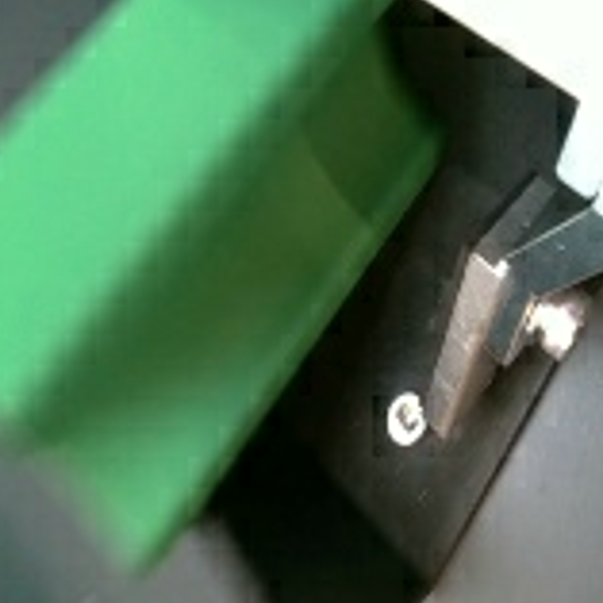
So how far away from us is the spot at column 24, row 497 in this picture (millimetres)? No need to be exact.
Answer: around 250 mm
So how far away from us is the spot at column 362, row 409 in this picture (millimetres)? No need to be exact.
Answer: around 165 mm
So how far away from us is the spot at column 451, row 485 in this picture (millimetres)? No need to be exact.
Answer: around 153 mm
So how far away from us is the spot at column 336, row 497 in this picture (millimetres)? No need to be exact.
Answer: around 161 mm
